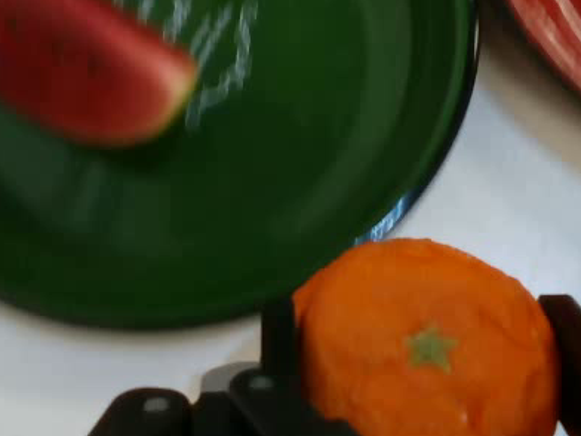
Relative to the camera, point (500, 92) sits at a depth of 323 mm.
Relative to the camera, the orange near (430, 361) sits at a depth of 153 mm.
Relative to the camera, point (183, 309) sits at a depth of 276 mm.
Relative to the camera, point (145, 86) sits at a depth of 254 mm.
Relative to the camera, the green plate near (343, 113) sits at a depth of 320 mm.
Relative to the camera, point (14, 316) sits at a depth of 311 mm.
